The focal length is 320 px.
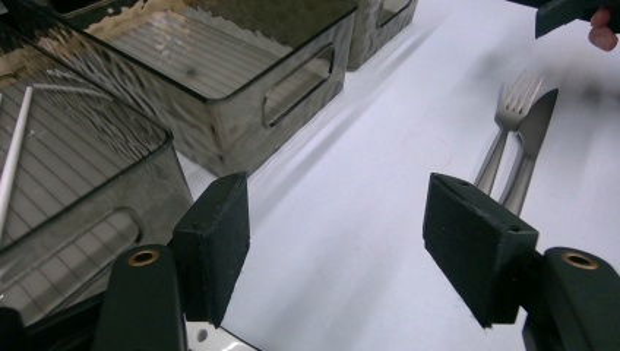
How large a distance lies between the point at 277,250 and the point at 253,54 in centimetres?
22.2

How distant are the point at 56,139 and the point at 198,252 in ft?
0.820

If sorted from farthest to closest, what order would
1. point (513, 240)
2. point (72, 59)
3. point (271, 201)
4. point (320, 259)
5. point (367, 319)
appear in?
point (72, 59)
point (271, 201)
point (320, 259)
point (367, 319)
point (513, 240)

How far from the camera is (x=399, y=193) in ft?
0.755

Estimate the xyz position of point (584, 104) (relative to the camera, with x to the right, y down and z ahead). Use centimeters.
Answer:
(26.3, -6.9, 30.3)

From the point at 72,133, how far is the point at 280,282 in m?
0.205

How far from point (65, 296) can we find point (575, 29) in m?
0.569

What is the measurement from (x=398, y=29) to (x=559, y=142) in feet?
0.662

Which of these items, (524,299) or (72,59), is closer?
(524,299)

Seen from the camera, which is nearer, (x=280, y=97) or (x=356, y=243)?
(x=356, y=243)

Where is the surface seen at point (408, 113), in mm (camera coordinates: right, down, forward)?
(89, -56, 285)

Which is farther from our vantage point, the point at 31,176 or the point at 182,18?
the point at 182,18

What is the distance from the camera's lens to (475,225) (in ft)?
0.248

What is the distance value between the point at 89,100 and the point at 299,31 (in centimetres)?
18.5

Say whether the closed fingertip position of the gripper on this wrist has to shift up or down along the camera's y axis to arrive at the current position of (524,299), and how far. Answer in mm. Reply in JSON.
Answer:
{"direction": "down", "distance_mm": 20}

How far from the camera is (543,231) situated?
0.216 metres

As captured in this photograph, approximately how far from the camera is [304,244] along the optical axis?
0.664 feet

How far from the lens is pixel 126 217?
14.9cm

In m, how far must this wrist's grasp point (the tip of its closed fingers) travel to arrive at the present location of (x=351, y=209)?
0.110

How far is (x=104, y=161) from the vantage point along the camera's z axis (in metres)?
0.233

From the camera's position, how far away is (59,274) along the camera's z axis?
174 millimetres

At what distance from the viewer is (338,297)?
0.601 feet

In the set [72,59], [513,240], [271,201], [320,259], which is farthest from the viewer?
[72,59]

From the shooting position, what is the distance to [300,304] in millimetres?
180

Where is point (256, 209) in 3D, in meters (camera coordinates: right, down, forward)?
(-0.037, 0.023, 0.217)

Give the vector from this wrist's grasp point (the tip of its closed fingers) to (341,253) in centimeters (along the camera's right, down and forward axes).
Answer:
(1.0, 4.2, 8.7)

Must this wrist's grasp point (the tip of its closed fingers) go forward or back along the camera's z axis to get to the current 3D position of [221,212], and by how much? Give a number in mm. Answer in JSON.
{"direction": "back", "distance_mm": 37}
